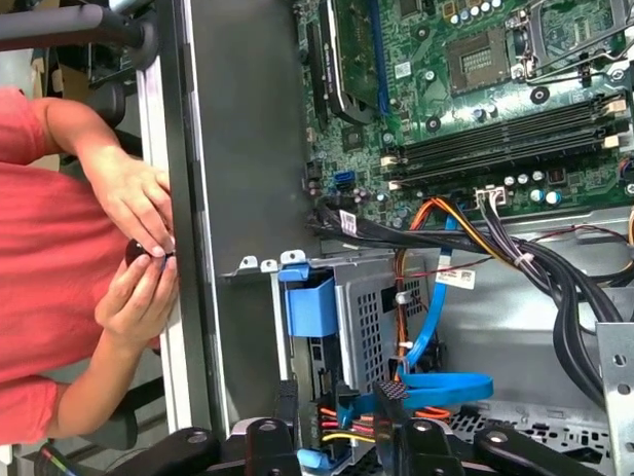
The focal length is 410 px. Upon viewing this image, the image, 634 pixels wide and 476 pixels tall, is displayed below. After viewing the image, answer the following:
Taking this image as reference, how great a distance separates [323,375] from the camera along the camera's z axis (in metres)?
0.224

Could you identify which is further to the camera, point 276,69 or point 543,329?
point 276,69

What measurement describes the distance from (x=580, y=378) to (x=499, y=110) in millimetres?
195

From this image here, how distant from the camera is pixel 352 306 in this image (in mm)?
235

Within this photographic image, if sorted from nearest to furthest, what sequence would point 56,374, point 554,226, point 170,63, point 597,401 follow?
1. point 597,401
2. point 170,63
3. point 554,226
4. point 56,374

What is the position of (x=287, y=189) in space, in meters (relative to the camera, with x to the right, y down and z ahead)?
(-0.026, -0.042, 0.353)

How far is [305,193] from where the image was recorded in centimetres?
37.8

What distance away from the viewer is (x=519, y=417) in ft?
0.988

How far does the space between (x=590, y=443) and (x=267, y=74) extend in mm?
356

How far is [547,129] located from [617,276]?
0.343 feet

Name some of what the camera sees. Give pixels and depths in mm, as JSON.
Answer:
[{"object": "motherboard", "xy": [478, 82], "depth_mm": 304}]

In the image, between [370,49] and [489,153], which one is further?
[370,49]

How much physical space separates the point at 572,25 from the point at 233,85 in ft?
0.768

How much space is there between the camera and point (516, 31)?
29.0cm

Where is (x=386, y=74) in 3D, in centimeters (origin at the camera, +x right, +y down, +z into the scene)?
(5.9, -13.9, 34.7)

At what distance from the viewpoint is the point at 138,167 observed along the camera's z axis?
541 millimetres

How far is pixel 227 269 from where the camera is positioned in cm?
26.5

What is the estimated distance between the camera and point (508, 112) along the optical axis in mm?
294
